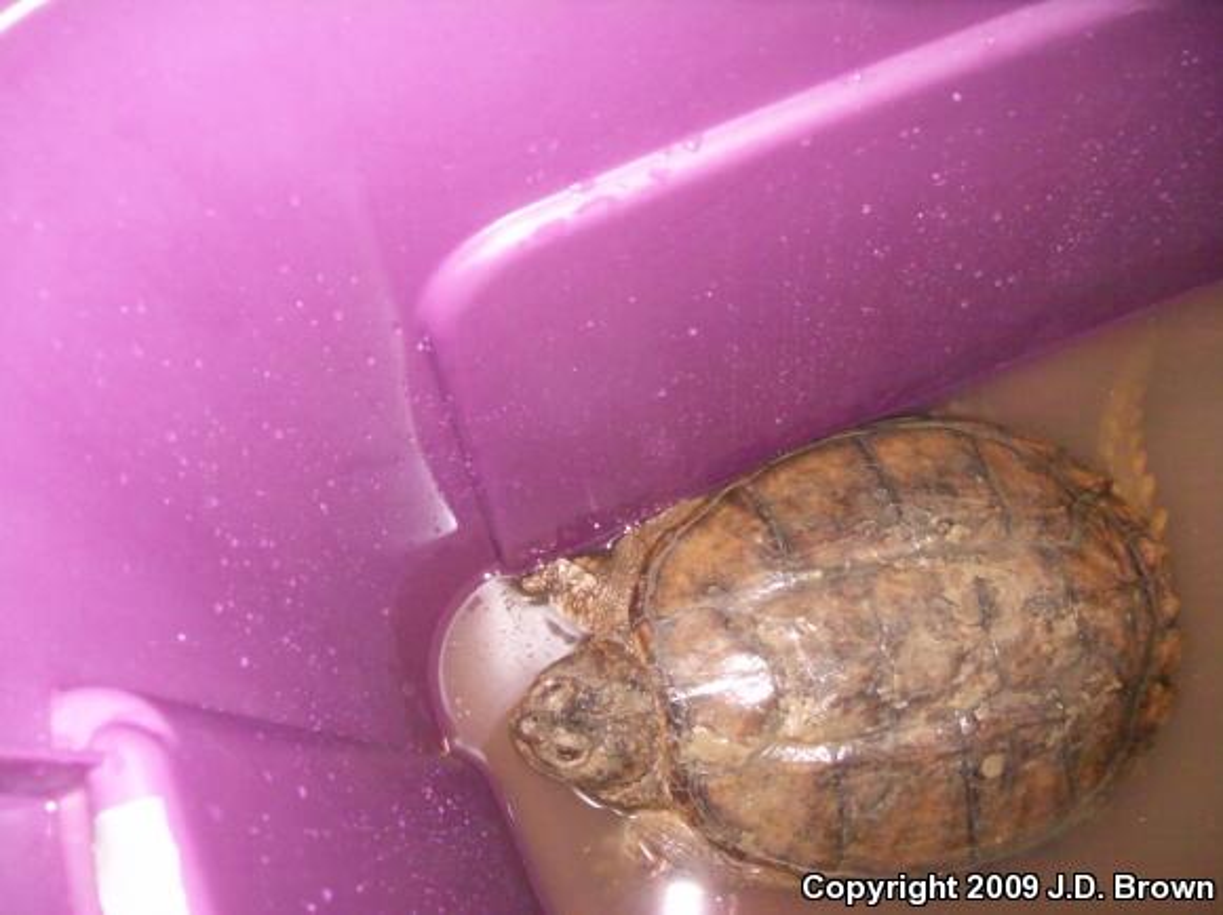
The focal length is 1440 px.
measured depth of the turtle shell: 0.680 meters
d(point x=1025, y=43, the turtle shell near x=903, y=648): 0.280 meters
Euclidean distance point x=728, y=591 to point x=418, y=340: 0.195 meters
